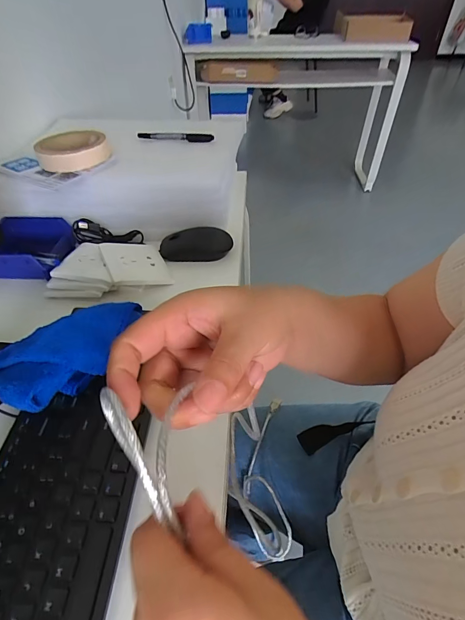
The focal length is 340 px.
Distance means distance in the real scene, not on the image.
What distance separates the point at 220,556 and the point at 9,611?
18.3 centimetres

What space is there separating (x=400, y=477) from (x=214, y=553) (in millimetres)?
156

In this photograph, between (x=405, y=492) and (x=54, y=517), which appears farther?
(x=54, y=517)

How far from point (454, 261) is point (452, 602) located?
0.717ft

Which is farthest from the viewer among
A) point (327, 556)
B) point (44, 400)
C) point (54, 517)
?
point (327, 556)

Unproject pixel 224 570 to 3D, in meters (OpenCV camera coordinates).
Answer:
(-0.004, 0.112, 0.141)

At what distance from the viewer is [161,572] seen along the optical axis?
0.130m

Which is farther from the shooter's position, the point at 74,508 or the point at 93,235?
the point at 93,235

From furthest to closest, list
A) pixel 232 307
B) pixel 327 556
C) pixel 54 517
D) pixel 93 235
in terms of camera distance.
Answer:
pixel 93 235
pixel 327 556
pixel 54 517
pixel 232 307

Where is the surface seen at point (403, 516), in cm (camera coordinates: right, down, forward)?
(11.8, 14.3, 22.7)

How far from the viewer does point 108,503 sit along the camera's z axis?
0.266m

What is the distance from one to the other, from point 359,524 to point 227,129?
61.1cm

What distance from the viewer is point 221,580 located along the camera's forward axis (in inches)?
5.28

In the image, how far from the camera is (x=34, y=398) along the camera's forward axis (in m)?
0.291

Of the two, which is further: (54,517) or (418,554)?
(54,517)

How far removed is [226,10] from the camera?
209.3 centimetres

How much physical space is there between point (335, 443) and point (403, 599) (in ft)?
0.933

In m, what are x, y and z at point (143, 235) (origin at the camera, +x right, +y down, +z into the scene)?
(-0.144, -0.118, 0.561)

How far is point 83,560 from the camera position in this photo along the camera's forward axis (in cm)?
24.0

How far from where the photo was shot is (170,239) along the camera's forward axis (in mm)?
529

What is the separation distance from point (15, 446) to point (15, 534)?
75mm

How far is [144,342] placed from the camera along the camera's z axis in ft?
0.622

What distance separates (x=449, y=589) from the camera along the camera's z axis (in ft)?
0.591
